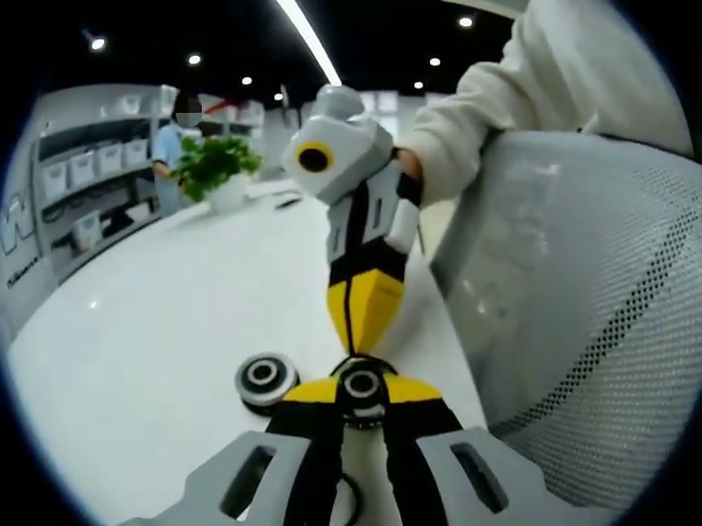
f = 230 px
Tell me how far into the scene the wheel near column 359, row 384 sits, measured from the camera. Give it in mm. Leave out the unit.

122

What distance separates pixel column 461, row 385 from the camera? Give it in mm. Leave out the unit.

132

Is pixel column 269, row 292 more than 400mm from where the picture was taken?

No

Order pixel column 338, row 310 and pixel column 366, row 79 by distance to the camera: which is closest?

pixel column 338, row 310

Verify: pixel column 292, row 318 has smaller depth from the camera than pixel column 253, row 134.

Yes

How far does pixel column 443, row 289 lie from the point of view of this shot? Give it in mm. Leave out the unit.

278

